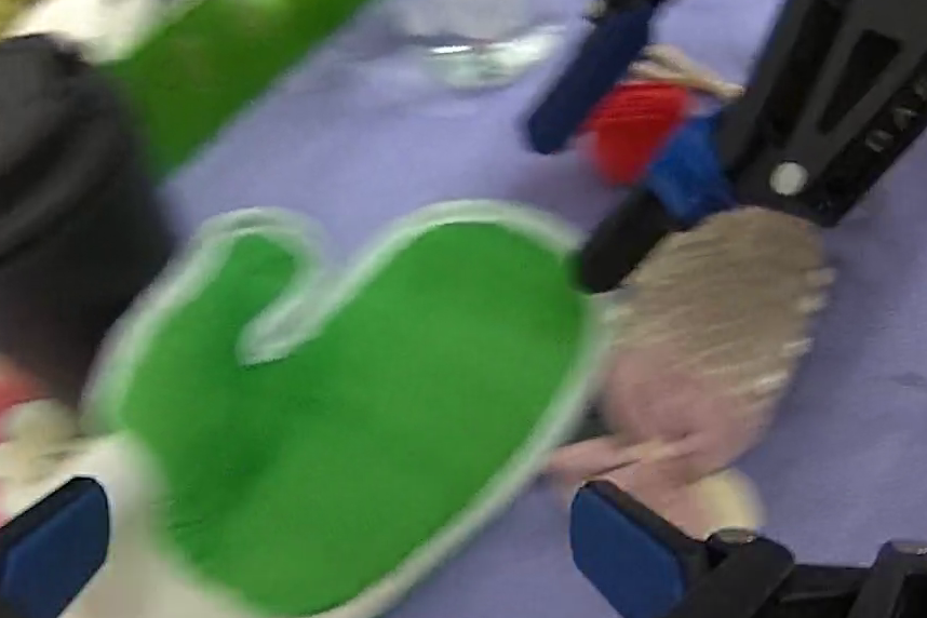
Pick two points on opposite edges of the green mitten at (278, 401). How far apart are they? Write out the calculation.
Actual size: about 10.8 cm
Endpoints: (153, 290), (448, 551)
Size in pixels = sqrt((448 - 153)^2 + (551 - 290)^2) = 394 px
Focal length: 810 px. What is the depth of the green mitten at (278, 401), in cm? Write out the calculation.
Depth = focal length * actual size / size in pixels = 810 * 10.8 / 394 = 22.2 cm
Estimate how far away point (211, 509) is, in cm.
21.3
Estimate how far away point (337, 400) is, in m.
0.24
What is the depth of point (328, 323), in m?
0.27
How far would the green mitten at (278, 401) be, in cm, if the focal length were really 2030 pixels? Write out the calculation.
Depth = focal length * actual size / size in pixels = 2030 * 10.8 / 394 = 55.6 cm
